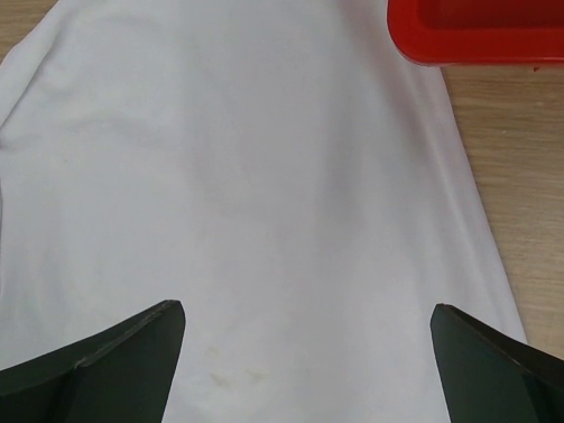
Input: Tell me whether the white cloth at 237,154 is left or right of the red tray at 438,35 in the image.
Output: Left.
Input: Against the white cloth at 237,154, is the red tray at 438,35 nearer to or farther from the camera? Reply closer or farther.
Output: Closer.
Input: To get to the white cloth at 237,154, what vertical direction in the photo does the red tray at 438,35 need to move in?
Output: Down.
